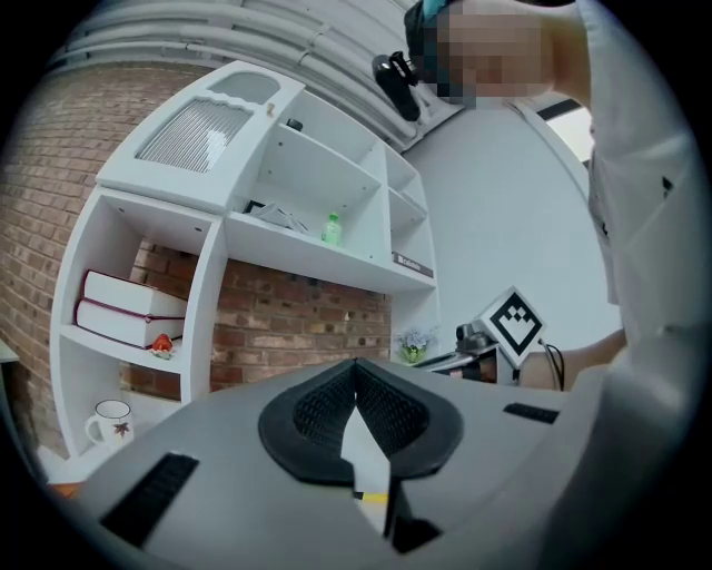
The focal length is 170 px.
From the viewpoint of this photo, pixel [216, 340] is 41.2 cm away.
The distance between the lens and pixel [377, 349] is 77.4 cm.
distance from pixel [408, 149] to pixel [268, 208] is roughly 174.8 cm
From where the picture was taken, pixel [477, 189] is about 83.5 cm away.
Going straight from pixel [477, 189] to pixel [238, 311] covers 137.2 cm.
From the lens, pixel [268, 208] is about 27.0 cm away.
